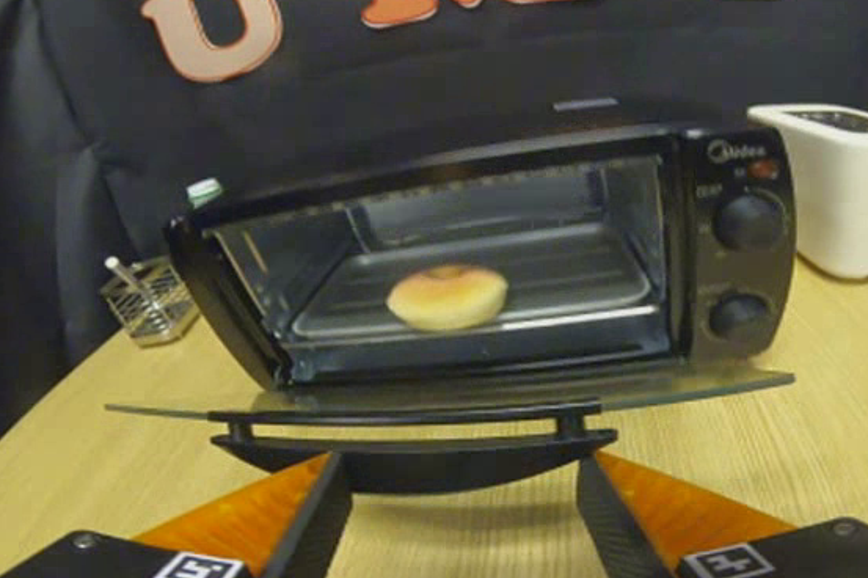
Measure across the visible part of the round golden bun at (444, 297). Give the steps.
Actual size ~ 7.0 cm
Opposite edges: (388, 297), (506, 297)
Size in pixels = 506 - 388 = 118 px
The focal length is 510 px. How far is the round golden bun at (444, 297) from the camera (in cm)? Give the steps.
Distance from the camera = focal length * actual size / size in pixels = 510 * 7.0 / 118 = 30.3 cm
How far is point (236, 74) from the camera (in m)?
0.754
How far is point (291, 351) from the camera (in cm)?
33.6
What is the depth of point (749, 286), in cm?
24.5
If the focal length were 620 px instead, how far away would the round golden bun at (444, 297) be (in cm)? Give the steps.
Distance from the camera = focal length * actual size / size in pixels = 620 * 7.0 / 118 = 36.8 cm
